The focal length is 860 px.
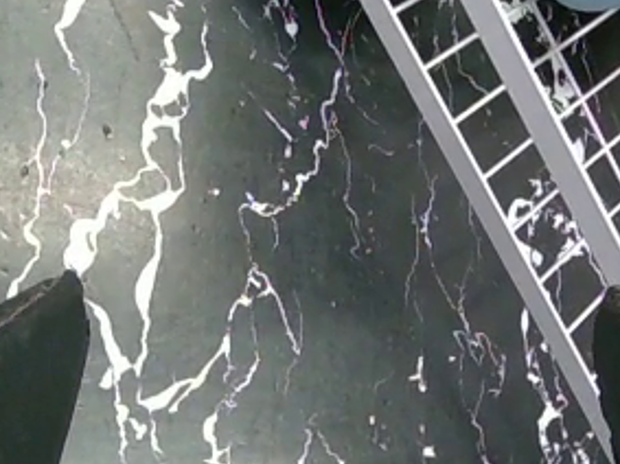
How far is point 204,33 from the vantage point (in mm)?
349

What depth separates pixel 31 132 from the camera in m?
0.312

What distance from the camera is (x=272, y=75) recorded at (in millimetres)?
363

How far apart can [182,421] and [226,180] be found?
95 millimetres

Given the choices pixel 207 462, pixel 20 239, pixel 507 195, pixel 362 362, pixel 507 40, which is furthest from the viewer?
pixel 507 195

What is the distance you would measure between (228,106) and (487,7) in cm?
11.8

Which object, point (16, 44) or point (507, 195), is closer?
point (16, 44)

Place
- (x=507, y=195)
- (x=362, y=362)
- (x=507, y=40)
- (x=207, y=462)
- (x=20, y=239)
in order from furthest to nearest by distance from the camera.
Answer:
1. (x=507, y=195)
2. (x=362, y=362)
3. (x=207, y=462)
4. (x=20, y=239)
5. (x=507, y=40)

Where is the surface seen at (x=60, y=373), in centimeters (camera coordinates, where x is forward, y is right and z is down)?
(13.9, -3.9, 2.2)

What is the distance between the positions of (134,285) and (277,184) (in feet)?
0.240

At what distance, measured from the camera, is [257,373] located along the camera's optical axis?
34.8cm

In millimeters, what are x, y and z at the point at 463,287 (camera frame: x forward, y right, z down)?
(404, 72, 26)

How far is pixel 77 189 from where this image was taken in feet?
1.045

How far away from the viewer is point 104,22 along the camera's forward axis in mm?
328

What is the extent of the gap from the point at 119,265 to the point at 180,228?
28mm

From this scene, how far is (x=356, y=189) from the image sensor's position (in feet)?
1.241

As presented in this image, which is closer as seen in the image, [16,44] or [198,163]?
[16,44]

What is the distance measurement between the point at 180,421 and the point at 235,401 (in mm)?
23

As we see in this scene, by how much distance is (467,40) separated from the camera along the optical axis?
1.357ft

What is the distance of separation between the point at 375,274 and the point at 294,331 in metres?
0.047

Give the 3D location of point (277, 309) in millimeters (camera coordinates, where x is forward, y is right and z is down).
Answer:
(354, -13, 31)

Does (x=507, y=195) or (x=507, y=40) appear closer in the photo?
(x=507, y=40)

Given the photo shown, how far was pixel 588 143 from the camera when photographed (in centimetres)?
45.4
